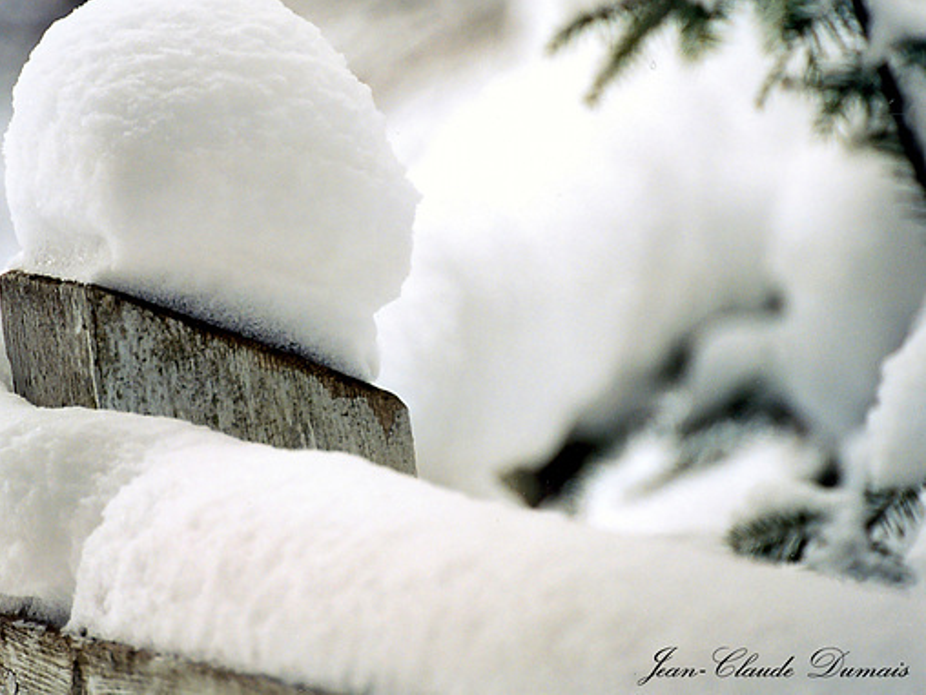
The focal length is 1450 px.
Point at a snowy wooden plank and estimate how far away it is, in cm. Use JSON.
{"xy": [188, 371], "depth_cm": 45.7}
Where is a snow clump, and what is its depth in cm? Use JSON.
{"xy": [212, 168], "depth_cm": 45.6}
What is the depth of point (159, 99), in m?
0.456
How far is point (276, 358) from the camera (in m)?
0.464
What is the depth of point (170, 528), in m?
0.420
